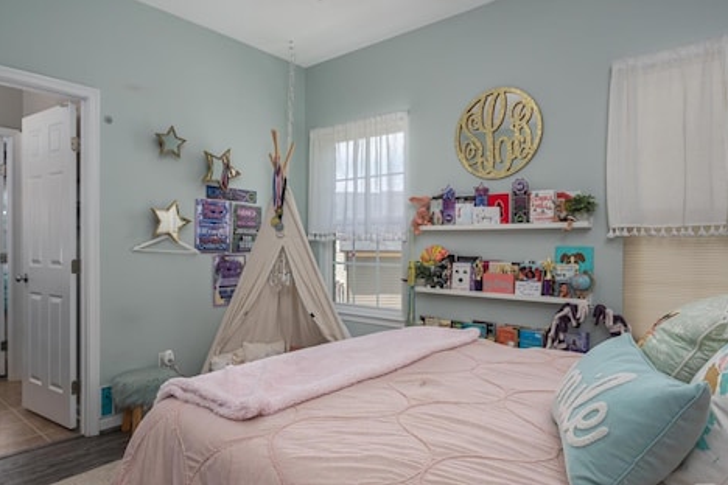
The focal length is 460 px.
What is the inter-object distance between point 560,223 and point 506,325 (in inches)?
30.8

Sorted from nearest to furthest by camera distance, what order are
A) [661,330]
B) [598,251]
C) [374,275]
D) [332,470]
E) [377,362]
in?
[332,470]
[661,330]
[377,362]
[598,251]
[374,275]

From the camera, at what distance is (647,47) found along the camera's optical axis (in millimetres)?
2634

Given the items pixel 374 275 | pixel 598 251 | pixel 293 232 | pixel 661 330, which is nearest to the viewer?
pixel 661 330

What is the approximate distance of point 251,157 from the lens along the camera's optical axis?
3974 mm

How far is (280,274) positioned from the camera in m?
3.28

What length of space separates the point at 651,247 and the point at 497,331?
1043mm

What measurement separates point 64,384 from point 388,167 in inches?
110

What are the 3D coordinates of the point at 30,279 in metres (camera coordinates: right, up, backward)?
(-2.48, -0.27, -3.41)

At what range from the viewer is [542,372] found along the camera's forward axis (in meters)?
1.85

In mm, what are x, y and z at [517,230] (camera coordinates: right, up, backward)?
(1018, 76, -3109)

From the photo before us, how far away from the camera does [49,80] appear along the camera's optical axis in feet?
9.13

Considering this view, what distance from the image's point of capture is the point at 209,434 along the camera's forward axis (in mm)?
1286

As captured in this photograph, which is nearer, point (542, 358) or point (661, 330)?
point (661, 330)

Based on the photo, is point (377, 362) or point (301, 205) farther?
point (301, 205)

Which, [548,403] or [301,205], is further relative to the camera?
[301,205]

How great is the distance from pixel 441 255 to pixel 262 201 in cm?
167

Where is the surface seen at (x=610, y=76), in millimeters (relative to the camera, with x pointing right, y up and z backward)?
(1443, 970, -2747)

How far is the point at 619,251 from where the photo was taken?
2.71 m

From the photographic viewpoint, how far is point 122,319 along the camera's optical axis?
315cm

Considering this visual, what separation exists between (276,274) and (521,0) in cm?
249

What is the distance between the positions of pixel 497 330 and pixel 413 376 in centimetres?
151

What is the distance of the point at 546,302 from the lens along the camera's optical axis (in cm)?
293
